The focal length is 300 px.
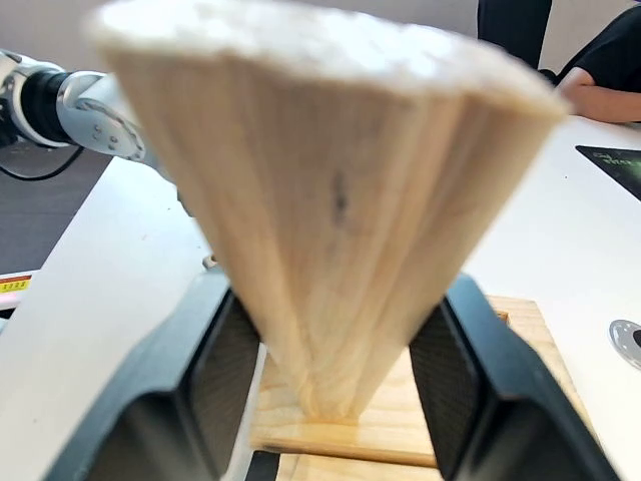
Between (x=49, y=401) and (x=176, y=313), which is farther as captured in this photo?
(x=49, y=401)

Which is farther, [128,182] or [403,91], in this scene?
[128,182]

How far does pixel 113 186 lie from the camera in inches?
14.03

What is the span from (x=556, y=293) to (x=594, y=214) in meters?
0.166

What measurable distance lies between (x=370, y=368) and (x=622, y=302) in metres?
0.327

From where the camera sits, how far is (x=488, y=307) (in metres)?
0.065

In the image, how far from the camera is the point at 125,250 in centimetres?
29.4

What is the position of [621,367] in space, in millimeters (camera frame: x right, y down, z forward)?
(235, 89, 238)

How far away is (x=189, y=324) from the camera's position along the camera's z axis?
6.1 cm

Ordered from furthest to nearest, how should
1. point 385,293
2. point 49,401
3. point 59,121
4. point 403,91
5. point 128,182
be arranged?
point 128,182
point 59,121
point 49,401
point 385,293
point 403,91

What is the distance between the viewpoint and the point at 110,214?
1.066 feet

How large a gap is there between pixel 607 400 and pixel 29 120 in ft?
1.700

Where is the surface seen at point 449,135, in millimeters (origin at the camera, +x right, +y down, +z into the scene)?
(18, -17, 44)

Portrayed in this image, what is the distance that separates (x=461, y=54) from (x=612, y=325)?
327 millimetres

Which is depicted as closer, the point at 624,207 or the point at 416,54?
the point at 416,54

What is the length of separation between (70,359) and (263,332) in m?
0.230

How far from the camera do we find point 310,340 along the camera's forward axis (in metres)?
0.076

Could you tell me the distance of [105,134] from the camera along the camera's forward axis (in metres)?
0.254

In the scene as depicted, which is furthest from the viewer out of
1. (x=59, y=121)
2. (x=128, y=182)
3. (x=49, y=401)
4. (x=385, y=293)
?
(x=128, y=182)

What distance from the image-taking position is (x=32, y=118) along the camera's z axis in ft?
0.856

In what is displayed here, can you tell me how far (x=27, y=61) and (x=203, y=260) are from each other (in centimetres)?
23.2

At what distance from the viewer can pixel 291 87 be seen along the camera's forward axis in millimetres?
40

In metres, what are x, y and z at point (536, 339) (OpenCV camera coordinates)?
(0.152, 0.060, 0.219)
